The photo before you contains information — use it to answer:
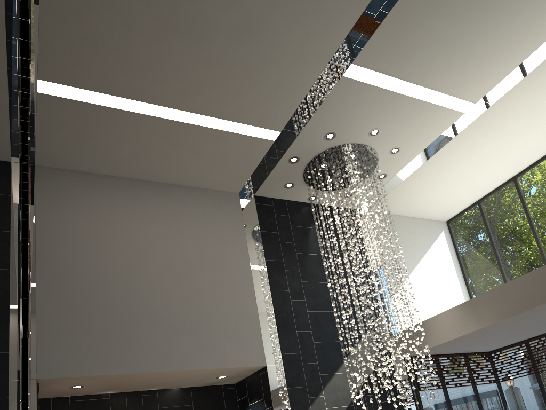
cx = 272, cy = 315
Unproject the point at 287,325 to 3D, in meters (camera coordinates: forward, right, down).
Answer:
(7.64, 0.23, 0.17)

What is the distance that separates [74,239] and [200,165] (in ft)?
7.33

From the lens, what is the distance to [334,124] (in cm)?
683

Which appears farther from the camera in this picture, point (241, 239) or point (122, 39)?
point (241, 239)

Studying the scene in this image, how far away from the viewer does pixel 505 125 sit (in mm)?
7533

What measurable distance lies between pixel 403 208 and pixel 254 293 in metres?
4.17

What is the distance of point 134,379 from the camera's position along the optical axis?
261 inches

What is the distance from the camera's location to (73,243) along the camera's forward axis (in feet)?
21.3

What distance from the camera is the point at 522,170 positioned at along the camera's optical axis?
29.4 feet

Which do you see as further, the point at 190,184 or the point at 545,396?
the point at 545,396

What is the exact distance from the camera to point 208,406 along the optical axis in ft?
26.0

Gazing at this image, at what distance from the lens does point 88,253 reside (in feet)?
21.5

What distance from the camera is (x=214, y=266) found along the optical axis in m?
7.41

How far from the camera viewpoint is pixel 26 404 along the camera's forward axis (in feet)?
18.2

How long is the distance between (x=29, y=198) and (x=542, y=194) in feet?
28.9

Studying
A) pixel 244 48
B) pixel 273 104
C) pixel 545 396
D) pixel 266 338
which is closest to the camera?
pixel 244 48

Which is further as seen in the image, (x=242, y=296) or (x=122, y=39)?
(x=242, y=296)

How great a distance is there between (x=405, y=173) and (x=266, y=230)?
2785 millimetres

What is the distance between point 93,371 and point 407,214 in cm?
722

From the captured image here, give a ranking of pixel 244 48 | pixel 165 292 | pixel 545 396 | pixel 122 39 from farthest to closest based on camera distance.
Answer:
pixel 545 396 → pixel 165 292 → pixel 244 48 → pixel 122 39

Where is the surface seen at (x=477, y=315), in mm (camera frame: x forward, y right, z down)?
(7231, 3216, 3)

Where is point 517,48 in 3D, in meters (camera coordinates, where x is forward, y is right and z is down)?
(6.02, 3.20, -3.49)

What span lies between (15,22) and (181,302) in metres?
3.79
